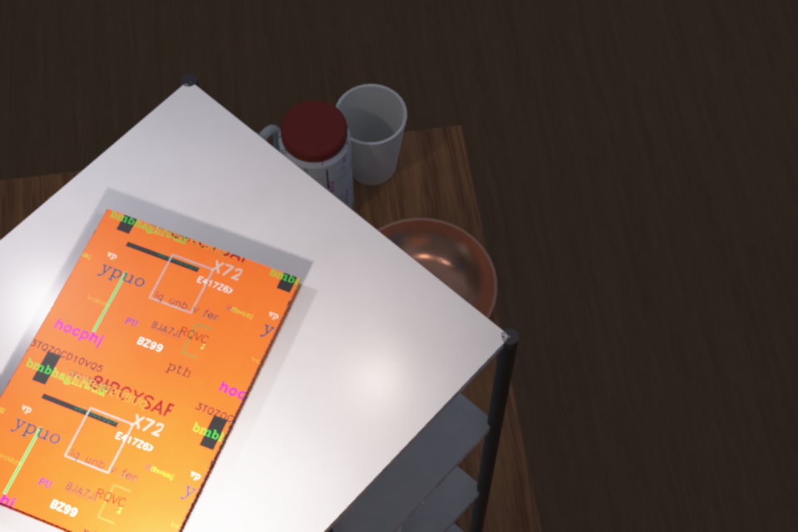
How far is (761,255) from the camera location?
2565mm

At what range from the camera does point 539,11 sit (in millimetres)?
2812

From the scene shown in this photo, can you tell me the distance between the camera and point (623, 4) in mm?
2820

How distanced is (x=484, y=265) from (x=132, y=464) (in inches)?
25.67

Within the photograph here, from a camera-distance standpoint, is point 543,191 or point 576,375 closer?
point 576,375

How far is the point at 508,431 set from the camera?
4.715 feet

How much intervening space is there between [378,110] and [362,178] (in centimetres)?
7.5

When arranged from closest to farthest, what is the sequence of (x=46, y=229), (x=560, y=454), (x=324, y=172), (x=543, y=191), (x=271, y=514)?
(x=271, y=514) → (x=46, y=229) → (x=324, y=172) → (x=560, y=454) → (x=543, y=191)

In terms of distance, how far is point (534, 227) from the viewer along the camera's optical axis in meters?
2.590

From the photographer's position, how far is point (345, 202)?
151.1 centimetres

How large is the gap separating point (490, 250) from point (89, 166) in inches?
62.88

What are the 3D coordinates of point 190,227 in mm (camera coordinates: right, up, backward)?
(-144, 27, -995)

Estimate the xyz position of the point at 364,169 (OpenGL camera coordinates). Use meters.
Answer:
(-0.037, 0.103, -1.531)

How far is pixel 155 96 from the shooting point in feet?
8.914

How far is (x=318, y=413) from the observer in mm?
932

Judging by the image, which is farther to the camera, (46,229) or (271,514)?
(46,229)

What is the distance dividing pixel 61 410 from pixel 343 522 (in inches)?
9.60
